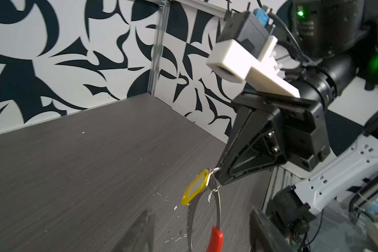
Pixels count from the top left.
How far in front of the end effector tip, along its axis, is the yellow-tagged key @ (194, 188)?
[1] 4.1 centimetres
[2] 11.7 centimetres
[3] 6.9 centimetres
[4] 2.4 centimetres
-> 3
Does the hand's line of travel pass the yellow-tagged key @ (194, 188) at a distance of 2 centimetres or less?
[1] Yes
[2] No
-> 2
